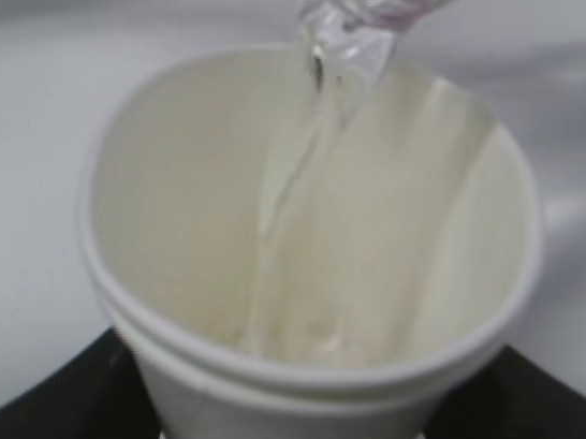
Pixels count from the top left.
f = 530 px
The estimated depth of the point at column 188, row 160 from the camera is 10.9 cm.
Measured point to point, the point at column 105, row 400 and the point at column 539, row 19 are 37.7 cm apart.
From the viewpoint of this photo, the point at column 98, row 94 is 30.9 cm away.
